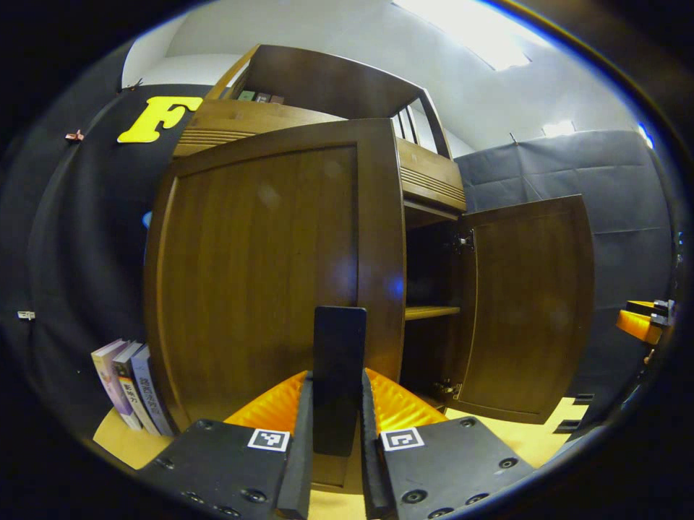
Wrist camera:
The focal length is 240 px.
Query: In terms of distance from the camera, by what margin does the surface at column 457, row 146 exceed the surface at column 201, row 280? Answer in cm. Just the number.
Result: 211.1
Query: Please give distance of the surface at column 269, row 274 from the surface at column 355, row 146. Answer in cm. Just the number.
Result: 14.1
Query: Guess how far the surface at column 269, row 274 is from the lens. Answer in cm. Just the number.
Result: 17.6
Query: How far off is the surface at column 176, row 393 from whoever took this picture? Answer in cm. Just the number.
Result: 18.4
